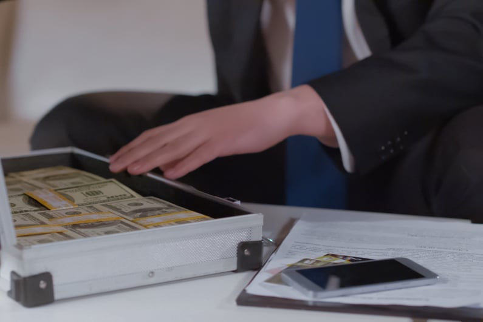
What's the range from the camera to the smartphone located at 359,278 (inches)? approx. 33.3 in
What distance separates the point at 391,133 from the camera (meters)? approx. 1.220 m
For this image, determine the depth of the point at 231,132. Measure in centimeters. approx. 113.2 cm
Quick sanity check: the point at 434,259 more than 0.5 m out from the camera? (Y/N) Y
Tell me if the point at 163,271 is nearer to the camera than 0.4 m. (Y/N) N
